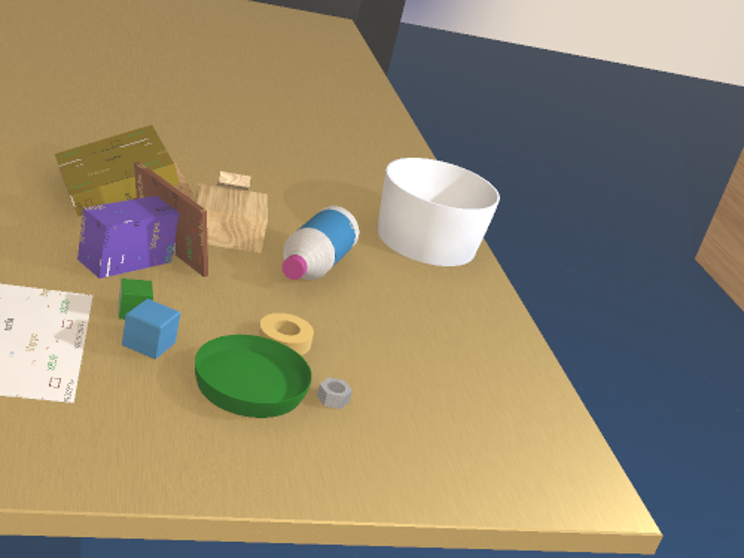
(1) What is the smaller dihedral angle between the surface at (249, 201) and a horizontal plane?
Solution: 0°
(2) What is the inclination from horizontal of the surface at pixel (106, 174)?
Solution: 22°
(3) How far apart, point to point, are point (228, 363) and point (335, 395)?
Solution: 126 millimeters
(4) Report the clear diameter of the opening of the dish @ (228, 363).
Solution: 126 millimeters
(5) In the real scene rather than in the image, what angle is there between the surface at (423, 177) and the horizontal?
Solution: 85°
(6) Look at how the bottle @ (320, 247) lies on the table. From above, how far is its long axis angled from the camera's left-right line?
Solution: 70°
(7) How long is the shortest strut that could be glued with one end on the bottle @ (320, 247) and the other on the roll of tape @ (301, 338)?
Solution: 82 millimeters
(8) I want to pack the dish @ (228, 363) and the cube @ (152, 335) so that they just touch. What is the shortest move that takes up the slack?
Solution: 39 millimeters
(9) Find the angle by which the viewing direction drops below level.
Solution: 28°
